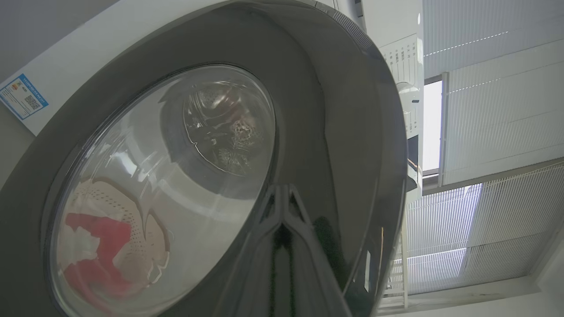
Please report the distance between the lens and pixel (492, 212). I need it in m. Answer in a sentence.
The distance from the camera to pixel (492, 212) is 1.621 m.
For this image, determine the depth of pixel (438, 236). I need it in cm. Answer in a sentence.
From the viewpoint of this photo, pixel (438, 236) is 179.9 cm away.
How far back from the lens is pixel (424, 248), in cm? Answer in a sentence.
Pixel (424, 248) lies at roughly 189.1 cm from the camera.
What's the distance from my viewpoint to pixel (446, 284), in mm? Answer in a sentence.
The camera sees pixel (446, 284) at a depth of 2092 mm.
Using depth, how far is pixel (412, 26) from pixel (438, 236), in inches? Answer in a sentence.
The distance of pixel (412, 26) from pixel (438, 236) is about 81.8 in.
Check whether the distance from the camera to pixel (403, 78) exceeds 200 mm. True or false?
true
